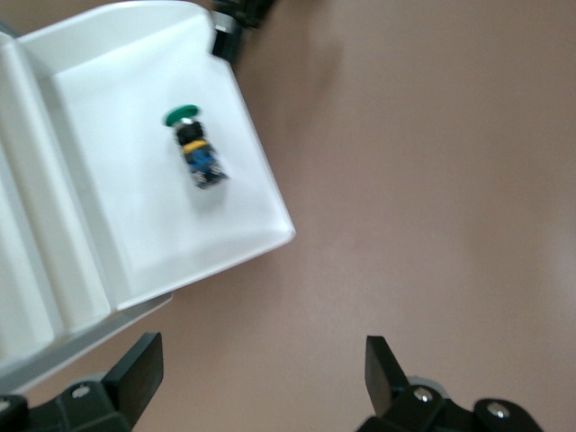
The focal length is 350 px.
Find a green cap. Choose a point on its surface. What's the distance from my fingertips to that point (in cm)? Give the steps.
Where the fingertips would meet: pixel (267, 344), depth ≈ 16.4 cm
Green cap: pixel (184, 112), depth ≈ 33.7 cm
Forward = object depth - fingertip depth = 33.7 - 16.4 = 17.3 cm
Right of the fingertips ≈ -9.1 cm
Down from the fingertips ≈ -16.2 cm
Straight-line distance = √(forward² + right² + down²) = √(17.3² + (-9.1)² + (-16.2)²) = 25.4 cm
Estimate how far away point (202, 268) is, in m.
0.350
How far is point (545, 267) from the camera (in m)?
0.432
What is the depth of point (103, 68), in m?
0.367
